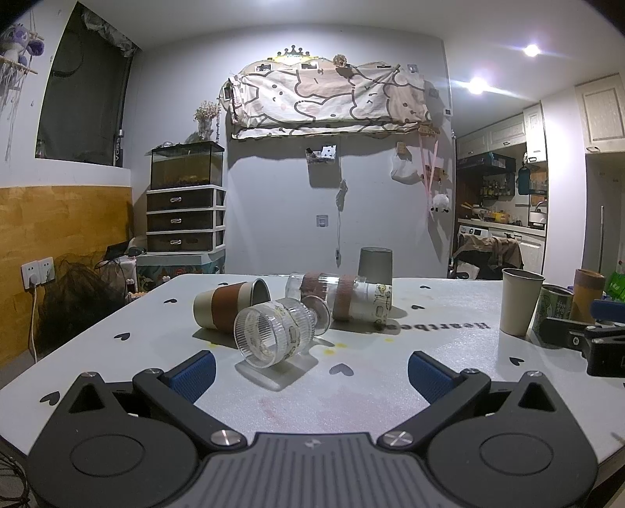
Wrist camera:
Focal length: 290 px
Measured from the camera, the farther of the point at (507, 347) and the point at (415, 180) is the point at (415, 180).
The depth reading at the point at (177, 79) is 116.8 centimeters.
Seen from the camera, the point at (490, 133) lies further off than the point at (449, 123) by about 110.9 centimeters.
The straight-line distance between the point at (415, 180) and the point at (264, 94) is 84.8 centimeters.
